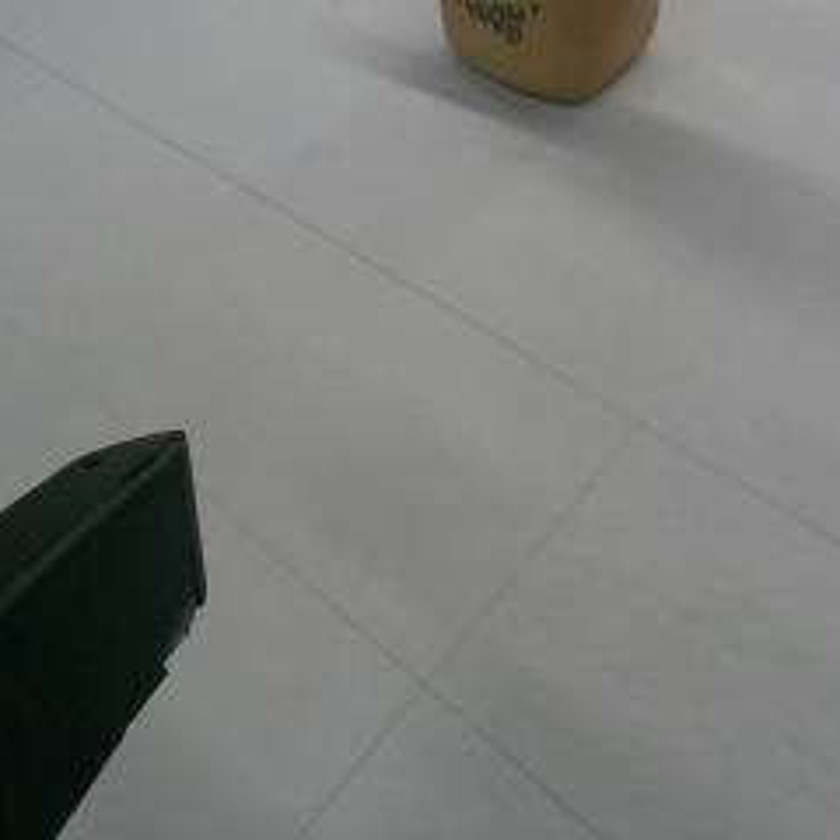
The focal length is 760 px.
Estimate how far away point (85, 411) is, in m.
0.236
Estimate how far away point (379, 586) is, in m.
0.200
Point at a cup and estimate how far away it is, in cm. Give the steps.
Position in the image: (547, 43)
Edges: (453, 52), (642, 52)
Size in the image = 642 - 453 = 189 px
Physical size ~ 7.3 cm
Distance = focal length * physical size / size in the image = 760 * 7.3 / 189 = 29.4 cm
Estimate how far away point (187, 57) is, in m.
0.331
